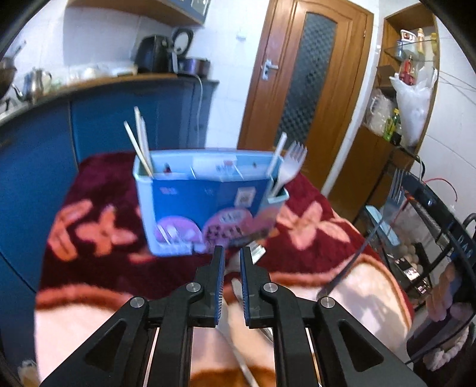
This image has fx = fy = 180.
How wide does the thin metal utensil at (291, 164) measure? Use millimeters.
Roughly 25 millimeters.
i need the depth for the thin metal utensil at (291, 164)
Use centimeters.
Roughly 24.2 centimeters.
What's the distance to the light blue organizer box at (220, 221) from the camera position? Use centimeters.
Roughly 20.4 centimeters.
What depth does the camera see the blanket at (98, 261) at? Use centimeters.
Roughly 18.1 centimeters.
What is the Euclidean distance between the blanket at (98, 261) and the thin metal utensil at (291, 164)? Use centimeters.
Roughly 29.2 centimeters.
